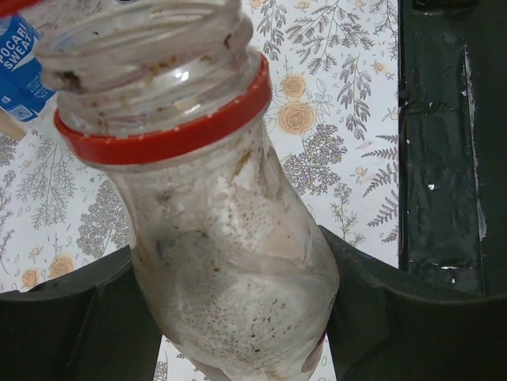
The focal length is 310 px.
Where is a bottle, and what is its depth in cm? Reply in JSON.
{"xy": [24, 94], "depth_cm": 26.4}
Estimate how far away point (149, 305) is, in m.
0.09
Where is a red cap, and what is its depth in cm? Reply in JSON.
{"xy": [188, 142], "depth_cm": 6.1}
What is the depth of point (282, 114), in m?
0.35
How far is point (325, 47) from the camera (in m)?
0.37
